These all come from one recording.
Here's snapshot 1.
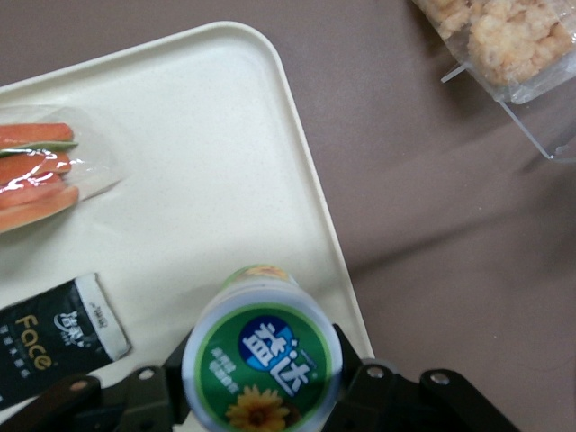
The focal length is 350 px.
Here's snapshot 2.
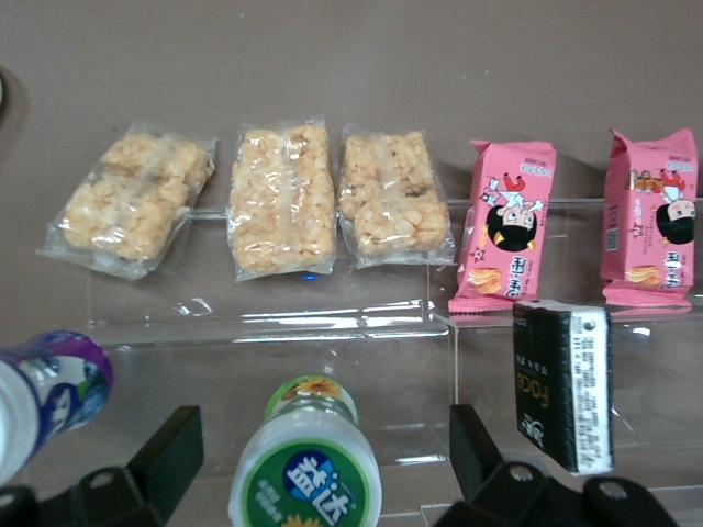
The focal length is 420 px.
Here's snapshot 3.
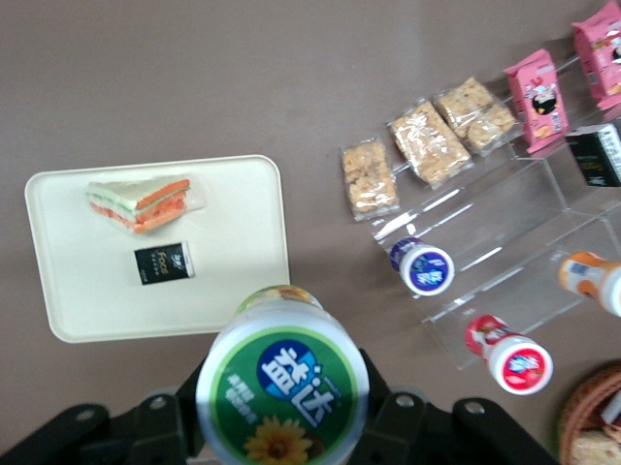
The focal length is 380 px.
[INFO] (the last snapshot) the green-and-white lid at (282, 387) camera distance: 115 mm
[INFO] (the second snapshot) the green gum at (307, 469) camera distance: 148 mm
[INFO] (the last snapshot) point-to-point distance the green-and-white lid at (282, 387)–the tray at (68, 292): 595 mm
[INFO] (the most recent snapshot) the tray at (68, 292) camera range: 576 mm
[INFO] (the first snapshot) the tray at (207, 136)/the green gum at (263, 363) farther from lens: the tray
